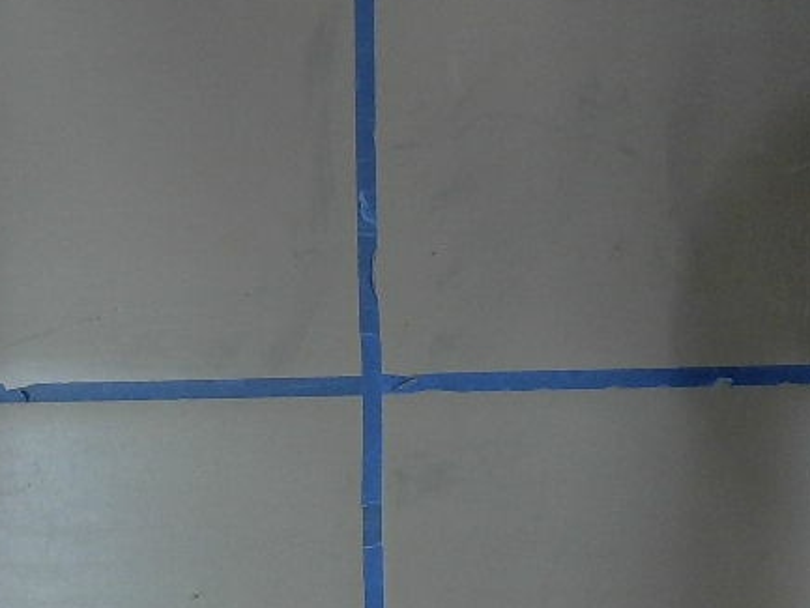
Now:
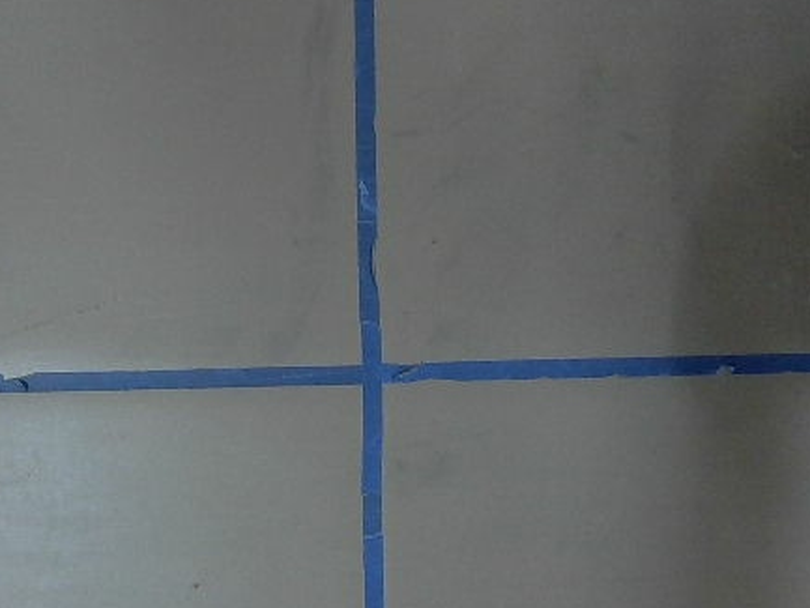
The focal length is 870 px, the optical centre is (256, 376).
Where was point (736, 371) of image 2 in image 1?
[734, 382]
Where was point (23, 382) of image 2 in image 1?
[24, 393]
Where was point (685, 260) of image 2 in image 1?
[683, 273]
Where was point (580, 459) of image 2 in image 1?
[579, 470]
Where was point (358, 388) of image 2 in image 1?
[358, 399]
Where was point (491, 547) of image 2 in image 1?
[490, 557]
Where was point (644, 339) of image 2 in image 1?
[642, 351]
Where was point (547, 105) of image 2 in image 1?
[545, 119]
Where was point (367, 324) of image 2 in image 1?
[367, 335]
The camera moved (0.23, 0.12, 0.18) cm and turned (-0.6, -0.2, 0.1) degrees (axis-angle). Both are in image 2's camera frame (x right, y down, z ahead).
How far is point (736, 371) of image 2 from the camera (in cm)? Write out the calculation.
Same point in image 1: (734, 382)
Lens distortion: small
With the camera's turn undone = (734, 382) rotated by (0.6, 0.2, -0.1) degrees = (738, 372)
Parallax in x = 738 − 736 = 2 px, too small to triangulate
Depth ≈ 43.8 cm
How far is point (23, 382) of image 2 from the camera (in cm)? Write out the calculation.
Same point in image 1: (24, 393)
Lens distortion: small
With the camera's turn undone = (24, 393) rotated by (0.6, 0.2, -0.1) degrees = (27, 384)
Parallax in x = 27 − 23 = 4 px, too small to triangulate
Depth ≈ 45.2 cm
